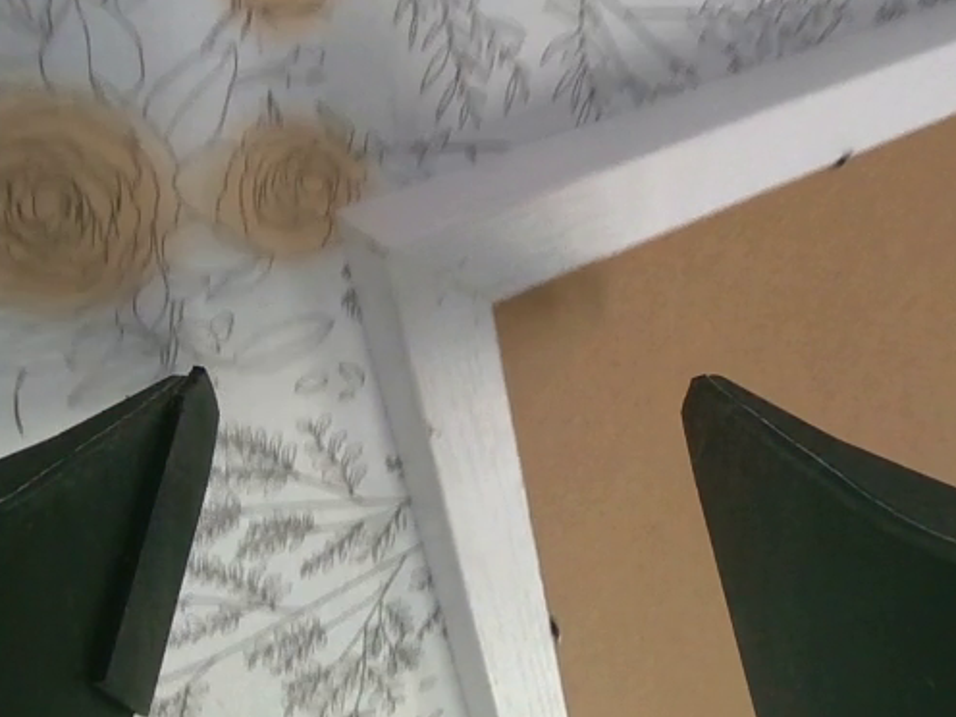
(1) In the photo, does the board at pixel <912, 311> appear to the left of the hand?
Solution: no
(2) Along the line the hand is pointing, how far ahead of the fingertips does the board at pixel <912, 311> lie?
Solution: about 2.2 inches
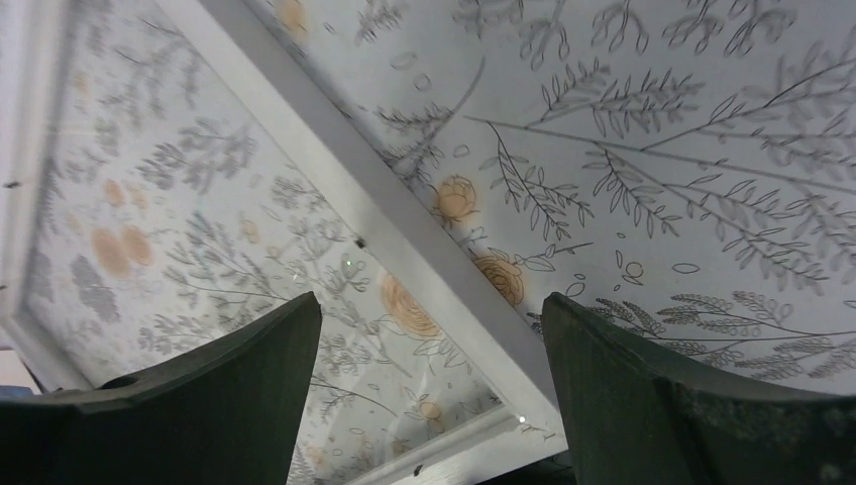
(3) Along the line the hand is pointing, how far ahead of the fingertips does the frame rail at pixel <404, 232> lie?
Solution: about 1.2 inches
